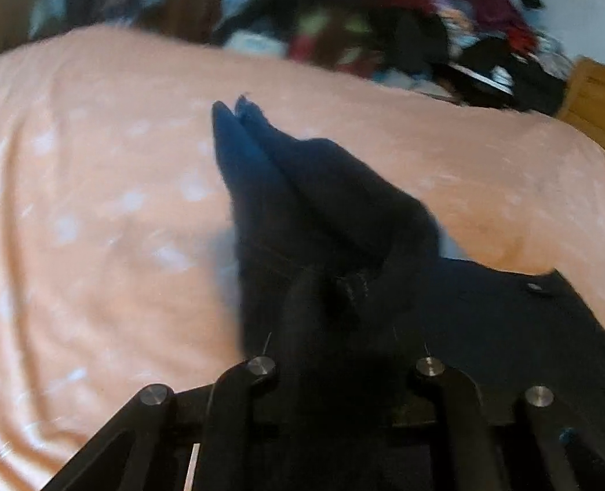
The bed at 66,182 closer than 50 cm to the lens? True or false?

true

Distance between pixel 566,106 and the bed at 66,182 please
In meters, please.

approx. 1.723 m

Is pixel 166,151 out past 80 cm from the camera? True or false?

false

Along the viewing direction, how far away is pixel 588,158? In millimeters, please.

approx. 785 mm

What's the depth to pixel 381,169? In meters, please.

approx. 0.506 m

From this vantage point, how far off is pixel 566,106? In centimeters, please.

approx. 117.1 cm

